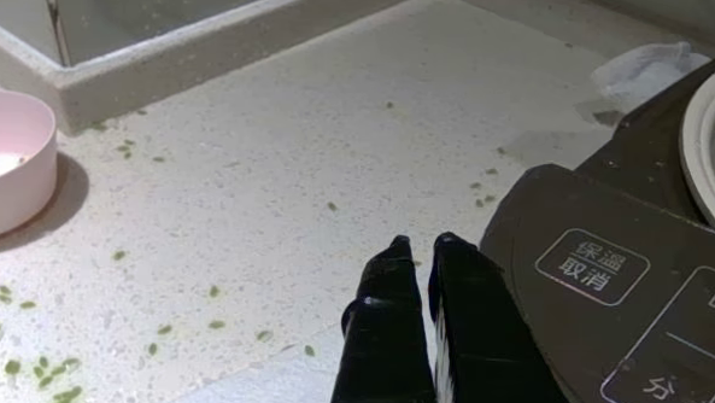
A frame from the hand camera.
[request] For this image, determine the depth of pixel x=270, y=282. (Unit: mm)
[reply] 399mm.
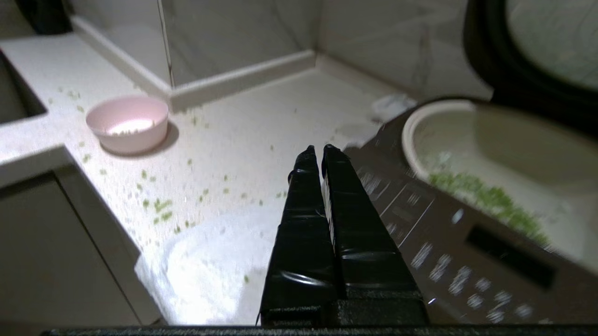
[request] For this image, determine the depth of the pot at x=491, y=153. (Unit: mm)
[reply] 359mm.
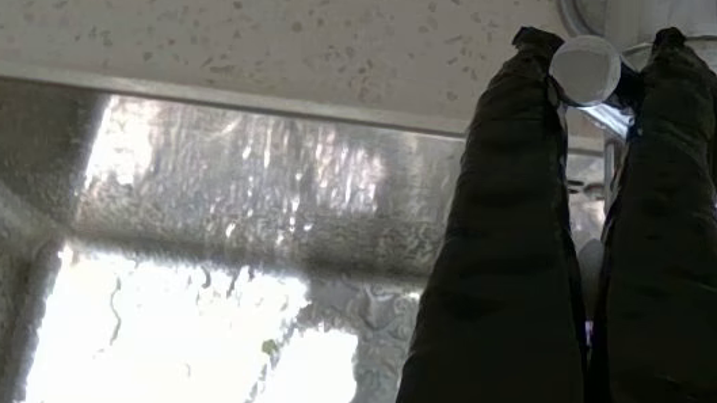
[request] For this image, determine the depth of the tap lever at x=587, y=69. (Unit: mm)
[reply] 123mm.
